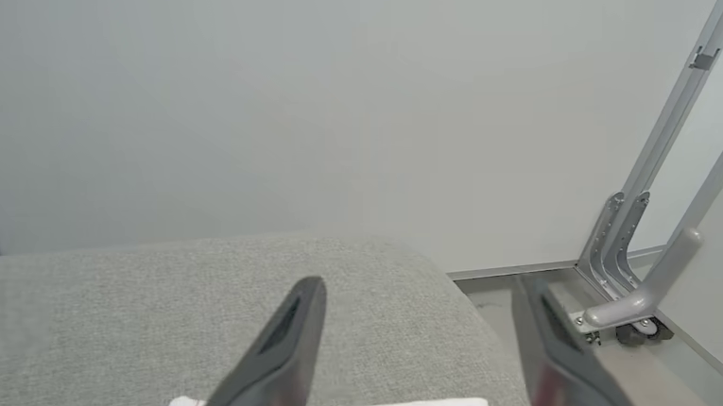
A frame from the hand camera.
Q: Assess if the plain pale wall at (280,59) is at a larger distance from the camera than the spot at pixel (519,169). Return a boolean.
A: false
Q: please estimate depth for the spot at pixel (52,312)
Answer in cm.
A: 24.7
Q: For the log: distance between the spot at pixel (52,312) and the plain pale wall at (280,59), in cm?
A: 37.1
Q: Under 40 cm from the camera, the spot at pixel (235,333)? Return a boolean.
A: true
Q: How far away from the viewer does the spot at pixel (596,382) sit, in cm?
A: 7.0
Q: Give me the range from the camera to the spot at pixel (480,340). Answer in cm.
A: 27.1
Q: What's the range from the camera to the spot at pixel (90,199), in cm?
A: 57.3
